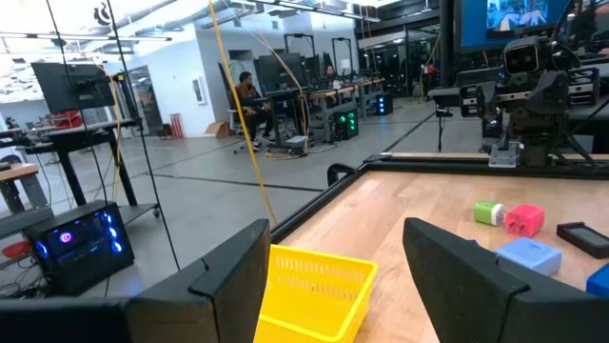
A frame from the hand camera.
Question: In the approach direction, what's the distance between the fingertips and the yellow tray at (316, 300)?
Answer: 19.9 cm.

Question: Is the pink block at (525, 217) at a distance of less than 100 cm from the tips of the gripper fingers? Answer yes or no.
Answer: Yes.

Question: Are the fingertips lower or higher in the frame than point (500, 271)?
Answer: Higher.

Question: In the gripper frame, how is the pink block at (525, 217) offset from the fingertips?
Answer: 29.1 cm right, 14.4 cm down, 28.1 cm forward.

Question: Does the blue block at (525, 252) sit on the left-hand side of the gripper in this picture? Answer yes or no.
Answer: No.

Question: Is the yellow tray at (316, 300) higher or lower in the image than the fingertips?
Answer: Lower.

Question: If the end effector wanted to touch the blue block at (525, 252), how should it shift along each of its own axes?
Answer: 24.5 cm right, 15.1 cm down, 20.9 cm forward.

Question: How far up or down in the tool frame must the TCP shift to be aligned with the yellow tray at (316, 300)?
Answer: 21.2 cm down.

